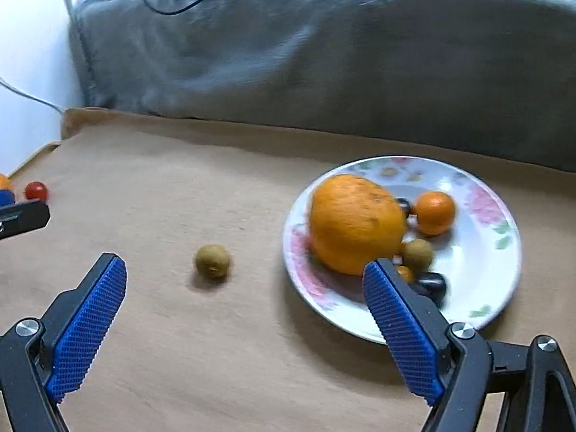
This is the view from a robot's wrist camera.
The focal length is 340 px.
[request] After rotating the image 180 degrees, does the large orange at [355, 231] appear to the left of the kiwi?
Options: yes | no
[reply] yes
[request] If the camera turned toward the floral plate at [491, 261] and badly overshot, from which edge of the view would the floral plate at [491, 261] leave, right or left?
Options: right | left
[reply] left
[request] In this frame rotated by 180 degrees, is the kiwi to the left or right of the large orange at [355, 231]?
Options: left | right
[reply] right
